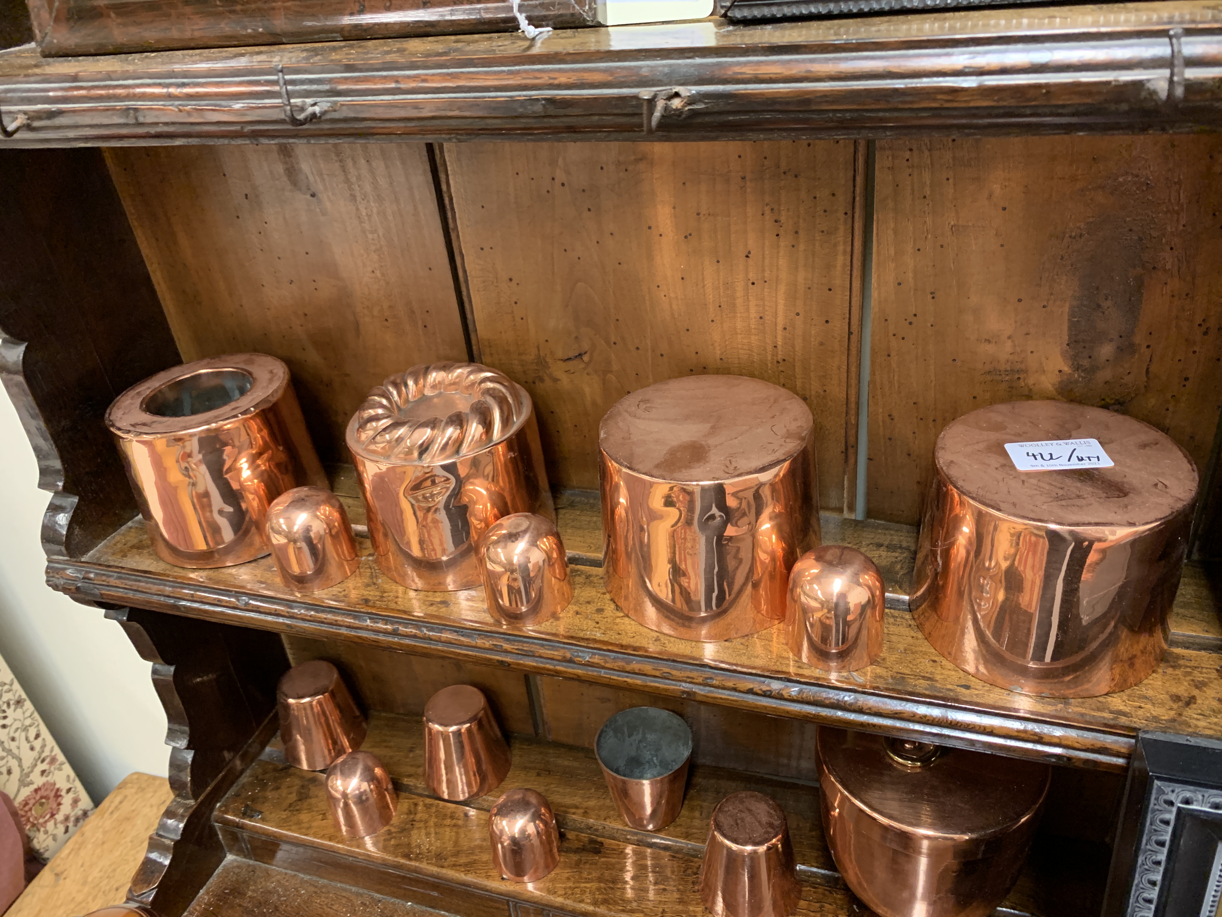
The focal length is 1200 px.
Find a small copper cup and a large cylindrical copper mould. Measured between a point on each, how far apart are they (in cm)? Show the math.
Small copper cup: pixel (835, 609), depth ≈ 67.1 cm
Large cylindrical copper mould: pixel (1053, 548), depth ≈ 61.1 cm
Gap in the image plane ≈ 10.7 cm
Depth gap = 67.1 - 61.1 = 6.0 cm
Total distance = √(gap in the image plane² + depth gap²) = √(10.7² + 6.0²) = 12.3 cm
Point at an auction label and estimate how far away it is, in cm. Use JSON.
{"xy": [1058, 455], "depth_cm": 65.7}
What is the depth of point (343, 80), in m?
0.60
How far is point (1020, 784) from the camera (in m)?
0.77
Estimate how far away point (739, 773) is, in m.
0.97
